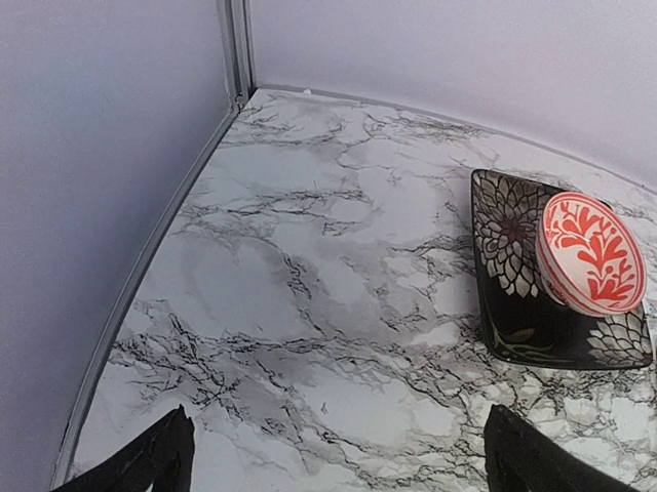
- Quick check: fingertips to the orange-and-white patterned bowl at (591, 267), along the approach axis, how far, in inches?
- About 6.7 inches.
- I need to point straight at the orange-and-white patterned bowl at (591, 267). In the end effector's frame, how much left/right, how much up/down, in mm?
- You'd move 236 millimeters to the right and 33 millimeters down.
